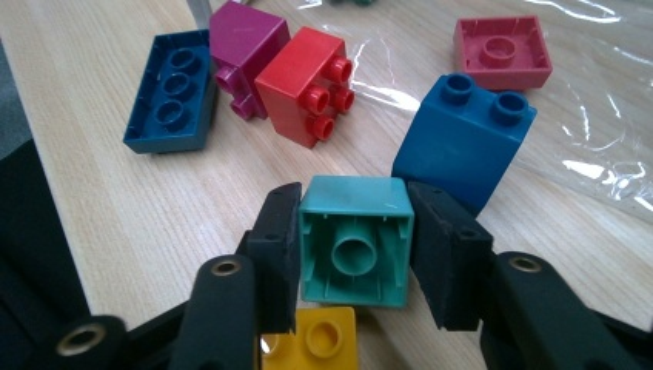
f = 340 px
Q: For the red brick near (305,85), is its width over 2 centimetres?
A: yep
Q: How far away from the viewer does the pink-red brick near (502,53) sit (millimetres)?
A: 136 millimetres from the camera.
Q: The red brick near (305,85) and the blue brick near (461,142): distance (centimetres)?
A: Estimated: 5.4 centimetres.
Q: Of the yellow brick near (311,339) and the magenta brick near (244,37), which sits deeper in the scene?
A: Farther: the magenta brick
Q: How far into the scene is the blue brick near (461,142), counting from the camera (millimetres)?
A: Roughly 102 millimetres from the viewpoint.
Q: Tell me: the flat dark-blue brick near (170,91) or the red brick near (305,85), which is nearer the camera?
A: The red brick is closer.
